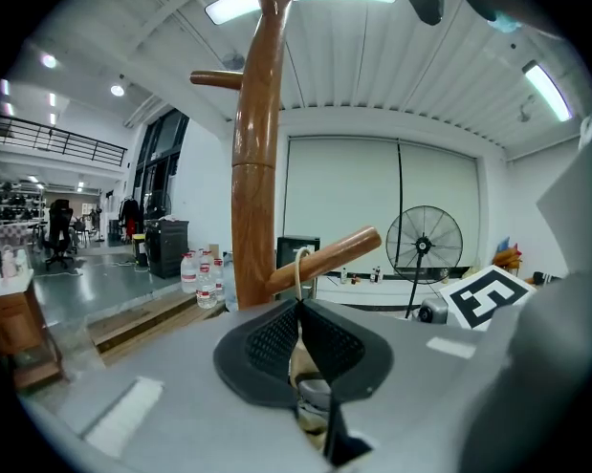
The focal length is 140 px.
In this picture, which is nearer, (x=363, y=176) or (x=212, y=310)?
(x=212, y=310)

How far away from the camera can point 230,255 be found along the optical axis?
154.4 cm

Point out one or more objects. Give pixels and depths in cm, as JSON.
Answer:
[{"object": "peg", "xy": [329, 260], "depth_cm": 11.0}]

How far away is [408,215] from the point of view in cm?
122.7

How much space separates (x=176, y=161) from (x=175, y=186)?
3.225ft

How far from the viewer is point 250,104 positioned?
7.4 centimetres

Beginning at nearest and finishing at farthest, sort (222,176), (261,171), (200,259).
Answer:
(261,171) < (200,259) < (222,176)

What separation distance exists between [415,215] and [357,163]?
1103 millimetres

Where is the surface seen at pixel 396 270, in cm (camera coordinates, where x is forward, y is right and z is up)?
(141.5, 113.2, -39.7)

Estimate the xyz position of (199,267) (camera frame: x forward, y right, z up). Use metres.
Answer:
(1.612, -1.218, -0.392)

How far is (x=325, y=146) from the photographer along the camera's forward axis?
190.8cm

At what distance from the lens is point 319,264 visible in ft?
0.36

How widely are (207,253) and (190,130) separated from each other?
2644mm

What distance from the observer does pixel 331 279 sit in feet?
6.50

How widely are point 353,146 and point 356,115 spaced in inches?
17.85

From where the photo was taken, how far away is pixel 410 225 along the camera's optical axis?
48.55 inches

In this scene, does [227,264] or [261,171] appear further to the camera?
[227,264]

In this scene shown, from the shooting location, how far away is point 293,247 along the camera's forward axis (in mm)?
1246
